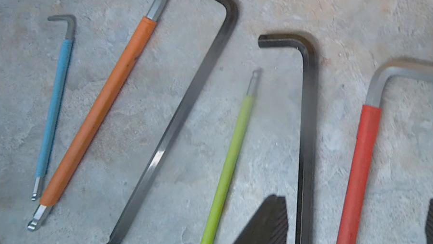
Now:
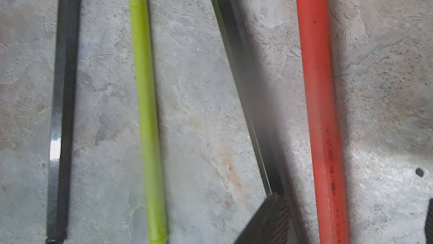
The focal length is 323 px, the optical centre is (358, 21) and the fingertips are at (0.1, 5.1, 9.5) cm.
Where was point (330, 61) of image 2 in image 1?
[364, 187]
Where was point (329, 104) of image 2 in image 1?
[356, 216]
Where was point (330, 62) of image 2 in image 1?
[364, 188]
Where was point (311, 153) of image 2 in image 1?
out of view
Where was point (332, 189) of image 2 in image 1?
out of view
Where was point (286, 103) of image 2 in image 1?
[324, 203]
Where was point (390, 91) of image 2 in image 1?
[395, 220]
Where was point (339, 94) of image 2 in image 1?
[362, 210]
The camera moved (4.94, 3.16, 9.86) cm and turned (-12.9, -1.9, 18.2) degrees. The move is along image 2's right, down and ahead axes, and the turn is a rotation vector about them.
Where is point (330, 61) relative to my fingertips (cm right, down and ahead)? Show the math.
Match in image 1: (364, 187)
Lens distortion: small
Without the rotation = (364, 187) rotated by (12.9, 1.9, -18.2) degrees = (410, 94)
Shift in x = 410 - 330 = 80 px
Pixels from centre = 410 - 358 = 52 px
Depth = (focal length * move right - pixels from centre * move ahead) / shift = (323 * 4.94 - 52 * 9.86) / 80 = (1595.62 - 512.72) / 80 = 1082.9 / 80 = 13.5 cm
Right of the camera = (x - centre x) * depth / focal length = (330 - 358) * 13.5 / 323 = -1.2 cm
Down from the camera = (y - centre y) * depth / focal length = (61 - 21) * 13.5 / 323 = 1.7 cm
Offset = (right, down, depth) - fingertips = (-1.2, 1.7, 13.5) - (0.1, 5.1, 9.5) = (-1.3, -3.4, 4.0) cm
If I closed now, would that point be between the fingertips? no
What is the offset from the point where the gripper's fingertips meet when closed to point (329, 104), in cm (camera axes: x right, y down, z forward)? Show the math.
Match in image 1: (356, 216)
Lens distortion: small
Without the rotation = (356, 216) rotated by (12.9, 1.9, -18.2) degrees = (411, 119)
Shift in x = 411 - 329 = 82 px
Pixels from centre = 411 - 358 = 53 px
Depth = (focal length * move right - pixels from centre * move ahead) / shift = (323 * 4.94 - 53 * 9.86) / 82 = (1595.62 - 522.58) / 82 = 1073.04 / 82 = 13.1 cm
Right of the camera ~ -1.2 cm
Down from the camera ~ 3.2 cm
Offset = (right, down, depth) - fingertips = (-1.2, 3.2, 13.1) - (0.1, 5.1, 9.5) = (-1.3, -1.9, 3.6) cm
If I closed now, would that point be between the fingertips? no
